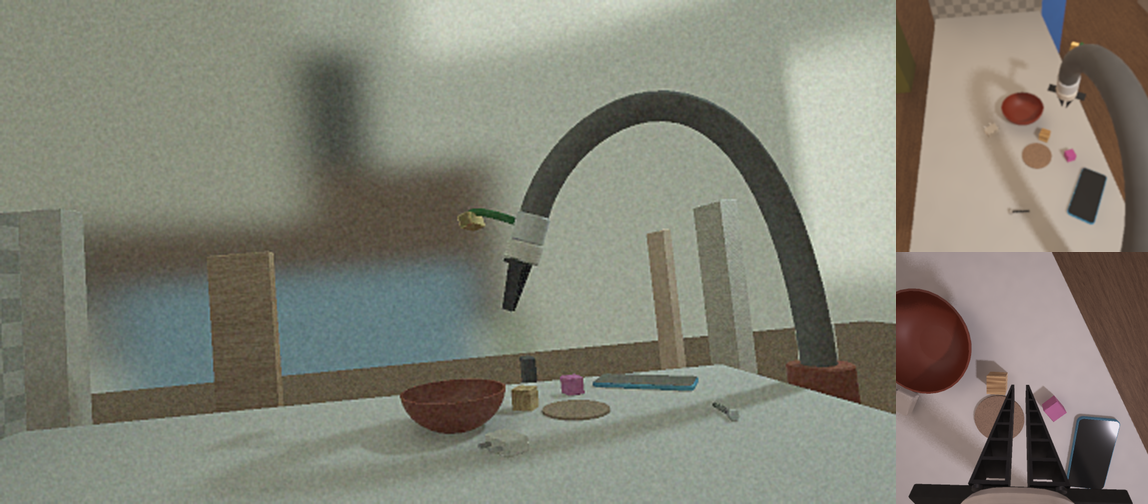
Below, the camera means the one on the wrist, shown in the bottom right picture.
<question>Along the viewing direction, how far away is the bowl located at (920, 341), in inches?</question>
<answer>About 11.0 inches</answer>
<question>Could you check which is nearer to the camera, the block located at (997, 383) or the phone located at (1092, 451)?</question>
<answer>The block</answer>
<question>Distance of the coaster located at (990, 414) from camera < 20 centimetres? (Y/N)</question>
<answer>N</answer>
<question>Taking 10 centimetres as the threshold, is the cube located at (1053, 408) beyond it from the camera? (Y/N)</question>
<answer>Y</answer>
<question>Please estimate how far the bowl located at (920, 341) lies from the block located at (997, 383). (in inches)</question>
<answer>About 6.0 inches</answer>
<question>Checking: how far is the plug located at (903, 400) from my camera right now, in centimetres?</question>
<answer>About 29.3 centimetres</answer>
